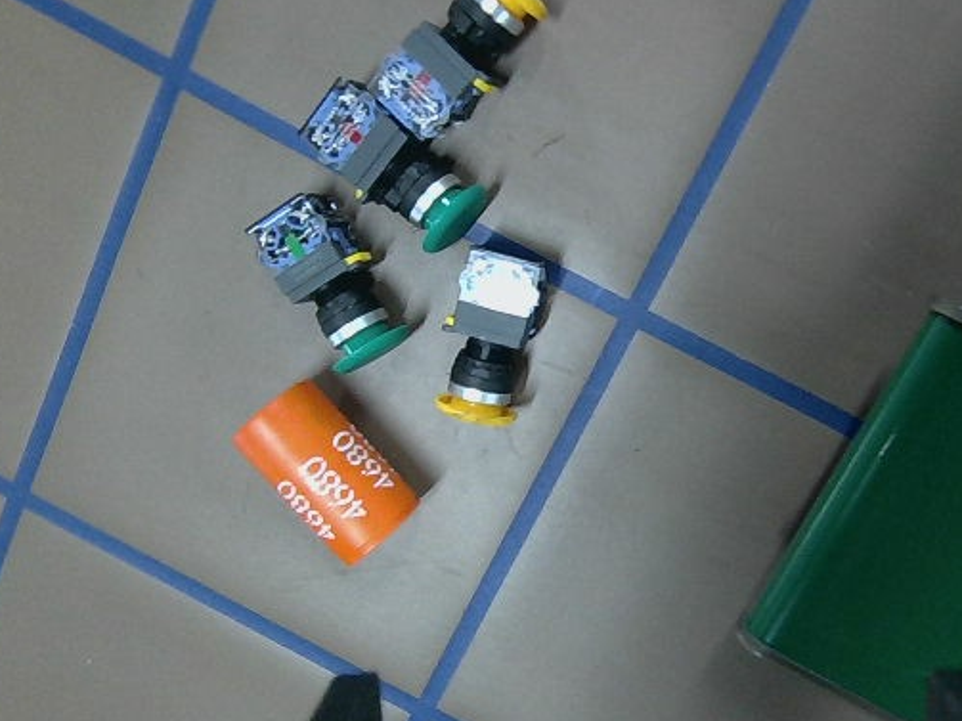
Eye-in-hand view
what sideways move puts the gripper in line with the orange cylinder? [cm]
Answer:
Left 13.2 centimetres
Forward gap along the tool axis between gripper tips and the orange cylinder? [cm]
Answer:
23.6 centimetres
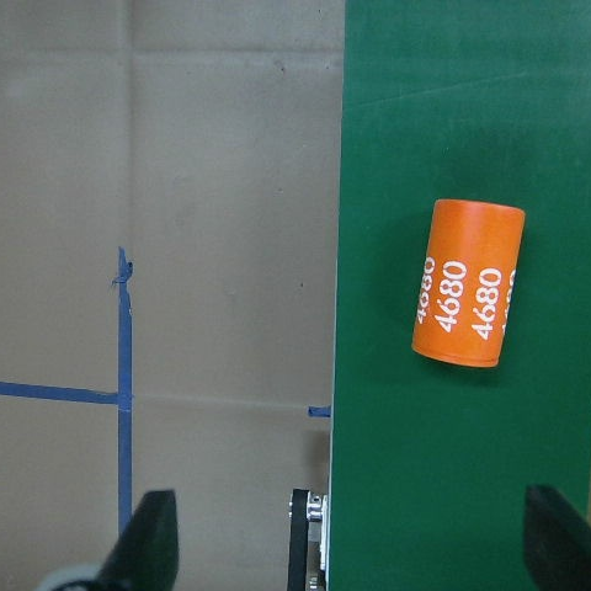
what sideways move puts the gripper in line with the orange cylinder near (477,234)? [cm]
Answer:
Right 7.4 centimetres
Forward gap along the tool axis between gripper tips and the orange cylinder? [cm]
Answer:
13.4 centimetres
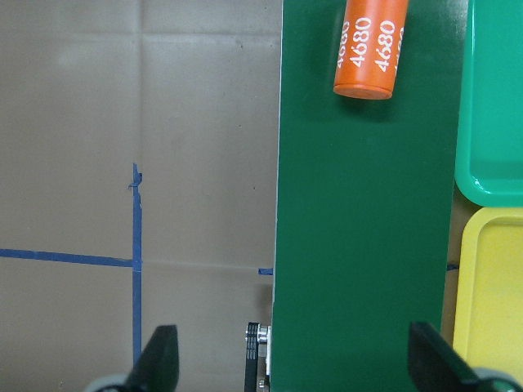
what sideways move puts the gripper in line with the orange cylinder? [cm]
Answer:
Right 6.7 centimetres
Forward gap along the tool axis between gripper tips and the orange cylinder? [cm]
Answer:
12.6 centimetres
